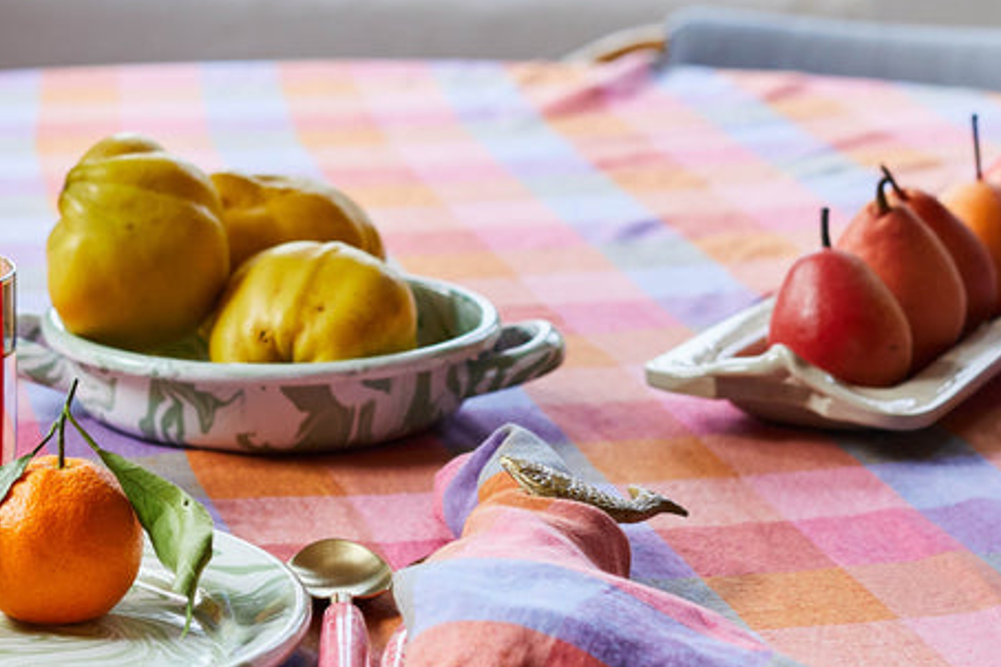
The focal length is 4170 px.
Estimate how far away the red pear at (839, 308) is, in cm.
201.3
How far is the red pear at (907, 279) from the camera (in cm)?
206.3
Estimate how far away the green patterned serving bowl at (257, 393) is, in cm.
196.5
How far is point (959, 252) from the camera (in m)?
2.116
